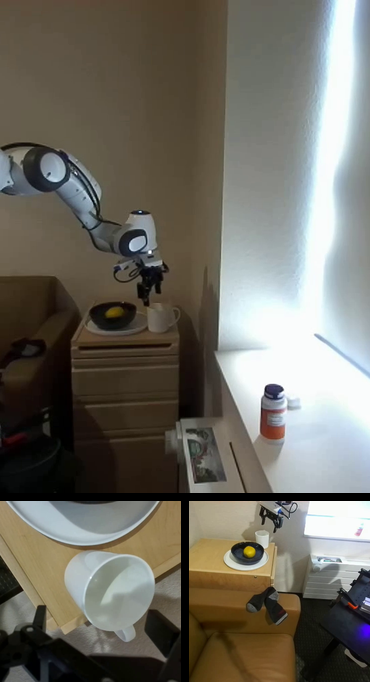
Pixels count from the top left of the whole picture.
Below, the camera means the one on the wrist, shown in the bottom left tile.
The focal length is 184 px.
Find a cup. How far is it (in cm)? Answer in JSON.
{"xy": [77, 574], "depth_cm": 23.0}
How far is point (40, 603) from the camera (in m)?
0.308
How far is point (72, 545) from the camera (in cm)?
28.0
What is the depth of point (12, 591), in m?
1.010
